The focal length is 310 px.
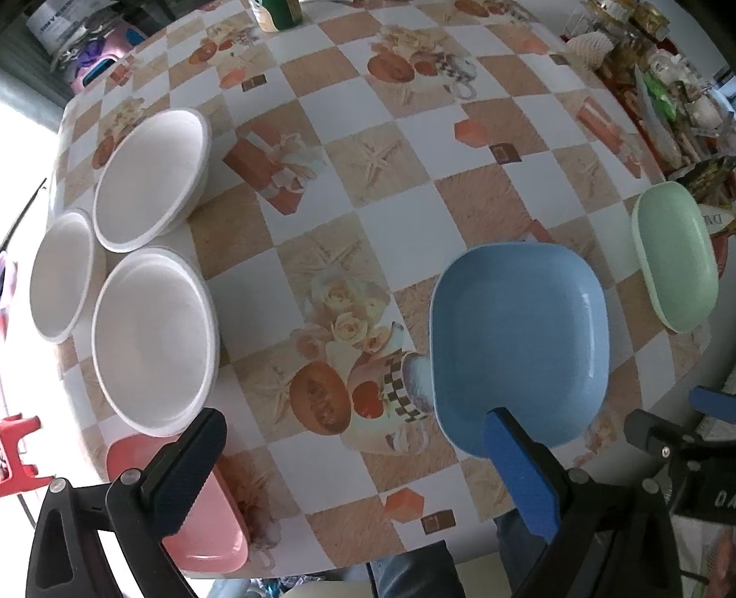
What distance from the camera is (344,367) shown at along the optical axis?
0.658 feet

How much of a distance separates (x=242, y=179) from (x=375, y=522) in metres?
0.29

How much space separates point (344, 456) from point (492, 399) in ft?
0.36

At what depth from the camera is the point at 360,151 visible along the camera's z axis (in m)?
0.23

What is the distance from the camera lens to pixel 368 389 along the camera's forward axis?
0.20 m

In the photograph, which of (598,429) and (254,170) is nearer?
(598,429)

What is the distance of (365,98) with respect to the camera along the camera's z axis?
0.24m

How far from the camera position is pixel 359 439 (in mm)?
191

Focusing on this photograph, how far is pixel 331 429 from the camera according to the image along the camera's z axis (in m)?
0.19

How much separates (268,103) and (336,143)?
3.88 inches

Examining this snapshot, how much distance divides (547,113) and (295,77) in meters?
0.26

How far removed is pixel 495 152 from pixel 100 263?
383mm

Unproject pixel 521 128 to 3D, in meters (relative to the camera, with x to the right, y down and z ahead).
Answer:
(0.144, -0.161, 0.227)

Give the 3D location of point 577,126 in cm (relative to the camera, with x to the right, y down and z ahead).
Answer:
(22.1, -18.6, 22.6)

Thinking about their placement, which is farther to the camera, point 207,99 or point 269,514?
point 207,99

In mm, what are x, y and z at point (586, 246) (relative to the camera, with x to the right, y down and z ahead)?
(179, -47, 201)

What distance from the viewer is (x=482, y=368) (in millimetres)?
197

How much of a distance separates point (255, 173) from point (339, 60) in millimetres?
167

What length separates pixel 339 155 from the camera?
228 millimetres

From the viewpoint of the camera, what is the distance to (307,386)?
200 mm
